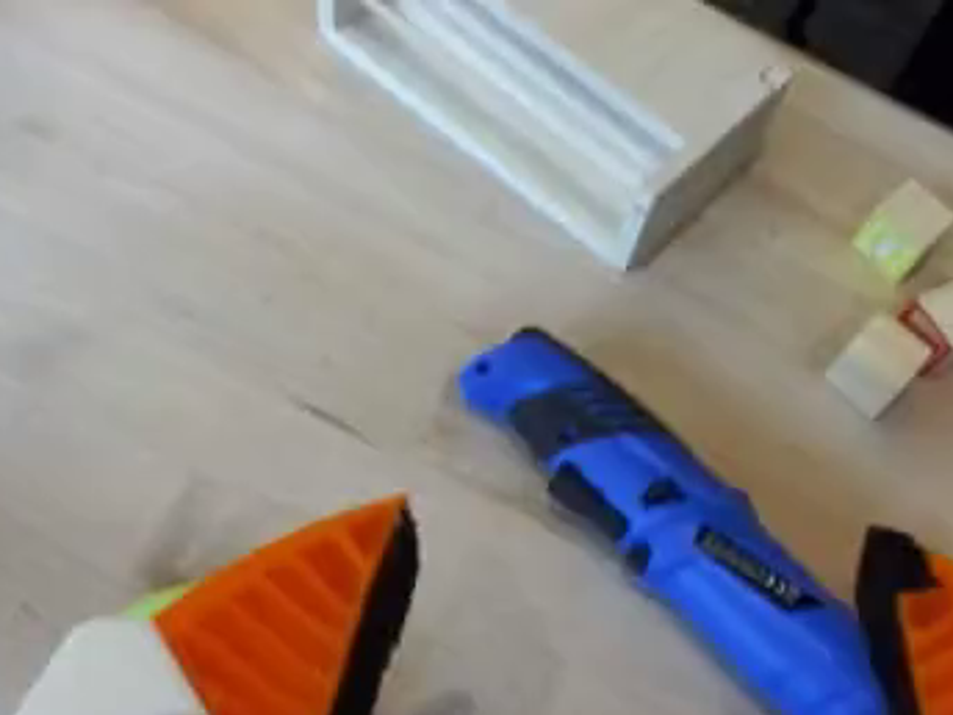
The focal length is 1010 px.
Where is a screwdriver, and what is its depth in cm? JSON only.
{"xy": [688, 550], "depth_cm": 36.0}
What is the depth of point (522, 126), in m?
0.46
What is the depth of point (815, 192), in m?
0.50
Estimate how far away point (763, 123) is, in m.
0.47
